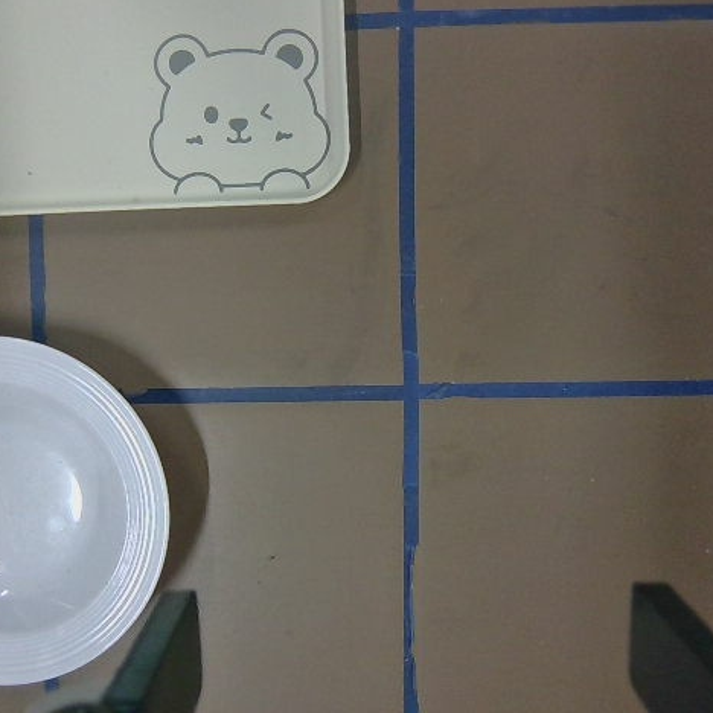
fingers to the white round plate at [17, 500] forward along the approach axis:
30.3 cm
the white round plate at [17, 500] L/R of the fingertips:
Left
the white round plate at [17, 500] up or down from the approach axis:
Down
